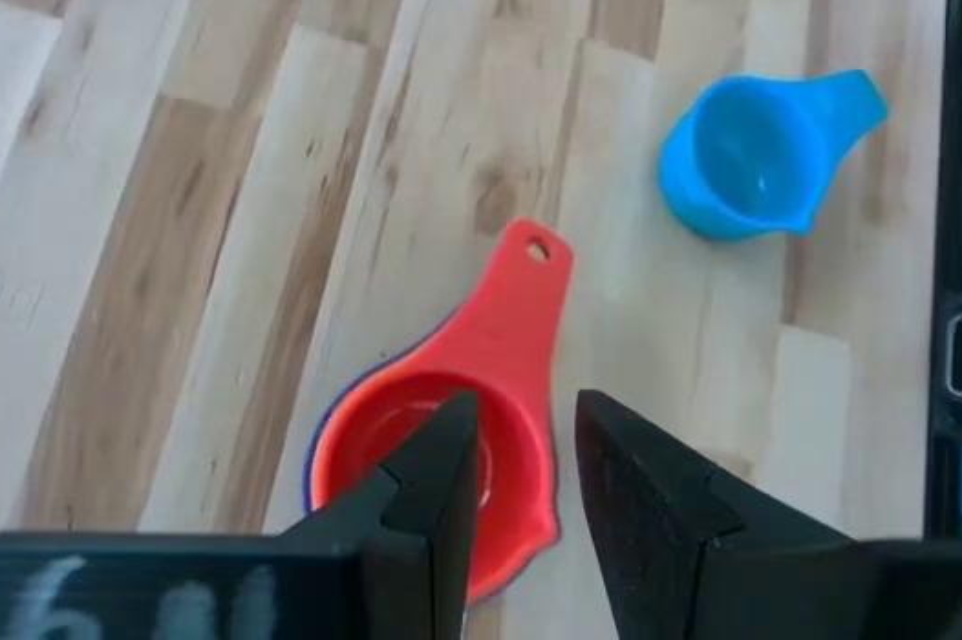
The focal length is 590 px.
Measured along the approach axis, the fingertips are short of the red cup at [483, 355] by 8.9 cm.
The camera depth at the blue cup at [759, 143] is 29.1 cm.
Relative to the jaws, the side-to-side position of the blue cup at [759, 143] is 12.7 cm to the right.
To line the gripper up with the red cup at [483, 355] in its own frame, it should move 1.0 cm to the left and 2.6 cm down.
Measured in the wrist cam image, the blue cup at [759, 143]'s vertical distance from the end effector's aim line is 3.6 cm up.
